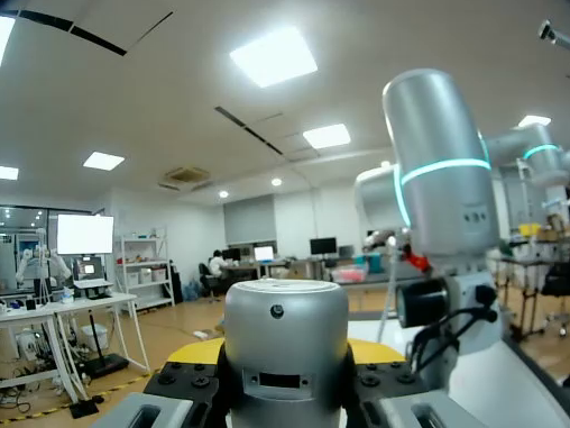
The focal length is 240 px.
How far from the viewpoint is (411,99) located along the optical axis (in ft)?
0.600

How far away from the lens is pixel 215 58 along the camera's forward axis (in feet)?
5.554

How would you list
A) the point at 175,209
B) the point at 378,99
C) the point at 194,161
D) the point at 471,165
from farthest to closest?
1. the point at 175,209
2. the point at 194,161
3. the point at 378,99
4. the point at 471,165

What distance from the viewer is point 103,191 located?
3997 millimetres

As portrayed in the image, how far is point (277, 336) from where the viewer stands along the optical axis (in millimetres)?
70

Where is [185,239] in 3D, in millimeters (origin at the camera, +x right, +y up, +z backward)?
(-2365, -575, -5299)

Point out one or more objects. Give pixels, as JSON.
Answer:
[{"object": "probe", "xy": [285, 400]}]

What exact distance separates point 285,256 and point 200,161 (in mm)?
3011

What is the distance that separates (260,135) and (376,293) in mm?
3194

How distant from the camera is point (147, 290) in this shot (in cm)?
406.2

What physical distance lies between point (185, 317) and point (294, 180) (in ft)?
11.406

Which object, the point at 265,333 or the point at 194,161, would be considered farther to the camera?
the point at 194,161

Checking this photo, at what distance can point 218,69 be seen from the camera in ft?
5.993

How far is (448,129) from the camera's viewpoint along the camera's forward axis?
162mm

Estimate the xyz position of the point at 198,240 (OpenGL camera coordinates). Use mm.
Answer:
(-2149, -633, -5580)

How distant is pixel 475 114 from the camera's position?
2340 millimetres

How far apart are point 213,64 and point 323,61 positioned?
0.986 m

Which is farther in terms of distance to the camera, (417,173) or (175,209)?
(175,209)
